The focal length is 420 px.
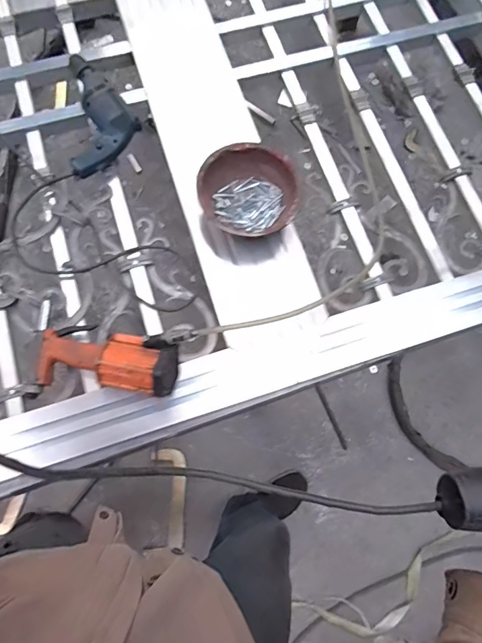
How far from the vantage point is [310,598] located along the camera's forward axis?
122.7cm

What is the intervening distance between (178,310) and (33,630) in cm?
59.1

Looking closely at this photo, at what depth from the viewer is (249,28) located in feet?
3.314

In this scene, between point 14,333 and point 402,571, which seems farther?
point 402,571

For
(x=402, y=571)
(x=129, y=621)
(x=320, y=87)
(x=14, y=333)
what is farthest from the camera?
(x=320, y=87)

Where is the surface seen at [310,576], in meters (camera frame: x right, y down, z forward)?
(0.207, 0.756, 1.234)

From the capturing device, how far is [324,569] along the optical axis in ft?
4.089

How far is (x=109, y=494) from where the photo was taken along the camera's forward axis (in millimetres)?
1241

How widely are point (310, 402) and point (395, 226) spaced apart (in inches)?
26.52

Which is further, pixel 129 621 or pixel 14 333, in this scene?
pixel 14 333

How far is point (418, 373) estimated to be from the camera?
138.2 centimetres

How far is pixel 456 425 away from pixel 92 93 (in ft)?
4.588

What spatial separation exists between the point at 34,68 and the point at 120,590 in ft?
3.597

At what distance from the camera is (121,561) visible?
0.358 meters

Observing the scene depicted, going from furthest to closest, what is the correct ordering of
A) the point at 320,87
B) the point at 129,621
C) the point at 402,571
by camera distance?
1. the point at 320,87
2. the point at 402,571
3. the point at 129,621

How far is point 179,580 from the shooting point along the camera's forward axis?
0.363 metres

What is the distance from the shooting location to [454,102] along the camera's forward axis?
5.477ft

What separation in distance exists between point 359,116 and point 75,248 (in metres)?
0.697

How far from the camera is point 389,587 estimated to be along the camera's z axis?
1213mm

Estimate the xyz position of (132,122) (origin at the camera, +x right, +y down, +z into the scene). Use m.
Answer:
(-0.225, -0.416, 0.867)

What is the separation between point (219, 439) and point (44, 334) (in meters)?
0.724

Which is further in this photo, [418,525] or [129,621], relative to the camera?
[418,525]

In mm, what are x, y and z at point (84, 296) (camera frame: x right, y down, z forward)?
(-304, -49, 808)
